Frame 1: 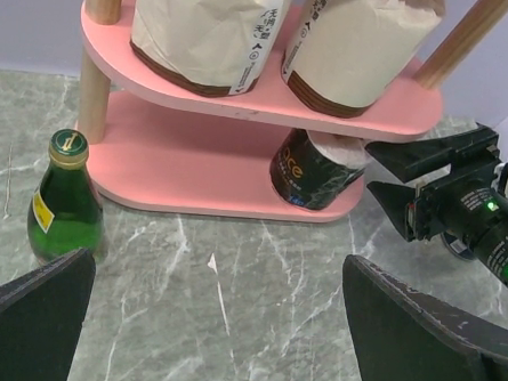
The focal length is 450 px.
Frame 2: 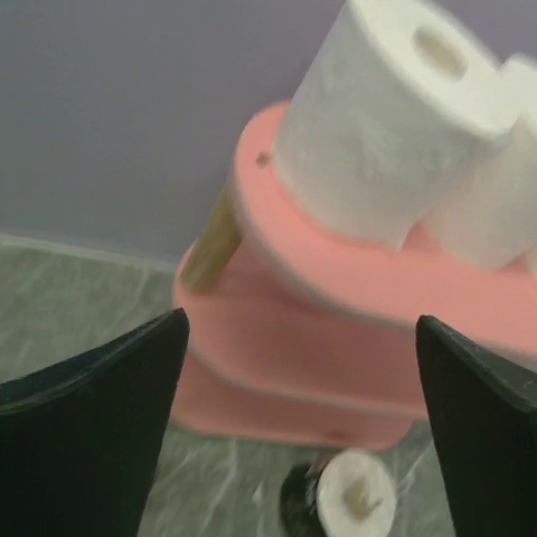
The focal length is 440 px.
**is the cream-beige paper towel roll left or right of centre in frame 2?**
right

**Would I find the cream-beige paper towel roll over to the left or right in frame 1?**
right

